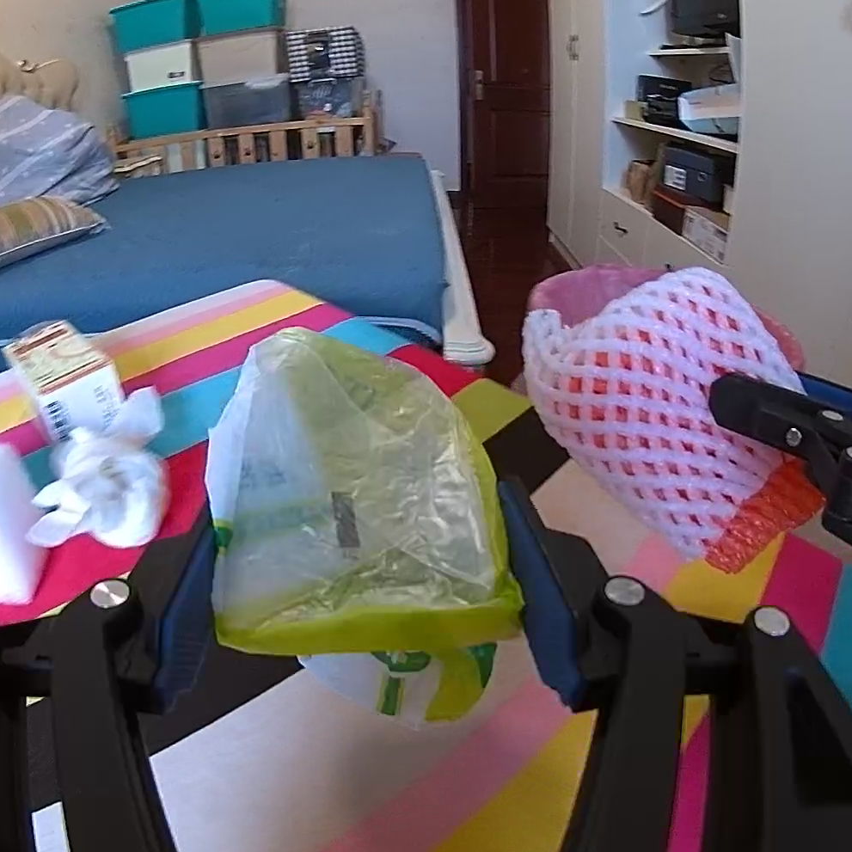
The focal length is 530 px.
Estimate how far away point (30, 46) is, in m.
2.07
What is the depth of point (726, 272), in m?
1.06
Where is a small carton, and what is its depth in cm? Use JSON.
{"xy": [67, 377], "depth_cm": 26.9}
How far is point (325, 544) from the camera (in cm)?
10.5
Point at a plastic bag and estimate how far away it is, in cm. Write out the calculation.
Location: (358, 524)
Endpoints: (209, 500), (494, 482)
Size in pixels = √((494 − 209)² + (500 − 482)²) = 286 px
Actual size ≈ 6.4 cm
Distance from the camera = focal length × actual size ÷ size in pixels = 530 × 6.4 ÷ 286 = 11.9 cm
